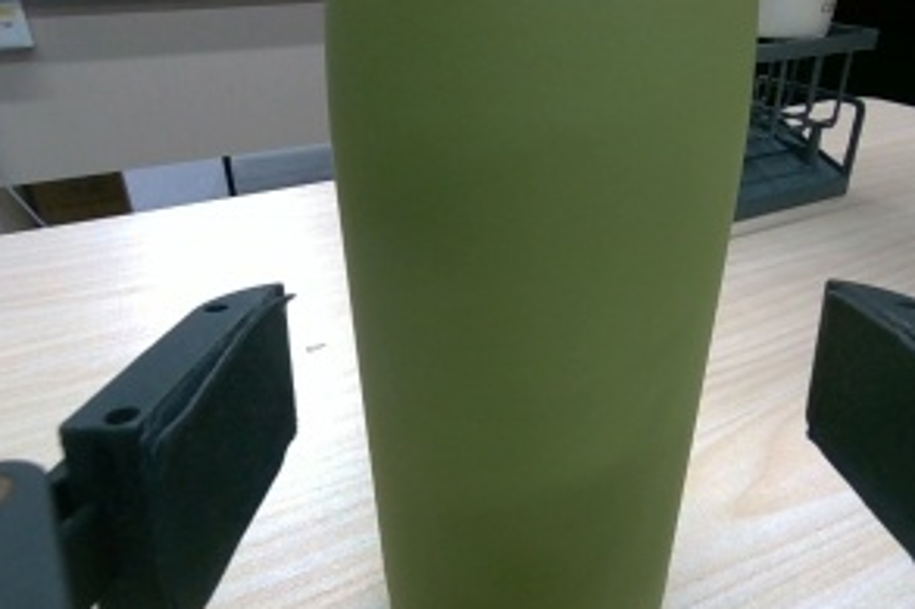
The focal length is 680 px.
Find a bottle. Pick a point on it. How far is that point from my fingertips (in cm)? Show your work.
Where the fingertips would meet: pixel (557, 313), depth ≈ 11.4 cm
Bottle: pixel (541, 270), depth ≈ 9.7 cm
Forward = object depth - fingertip depth = 9.7 - 11.4 = -1.7 cm
Right of the fingertips ≈ -0.4 cm
Down from the fingertips ≈ -0.7 cm
Distance = sqrt(forward^2 + right^2 + down^2) = sqrt((-1.7)^2 + (-0.4)^2 + (-0.7)^2) = 1.9 cm
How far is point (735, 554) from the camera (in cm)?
19.8
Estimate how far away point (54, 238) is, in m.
0.39
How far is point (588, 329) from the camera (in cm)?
10.2
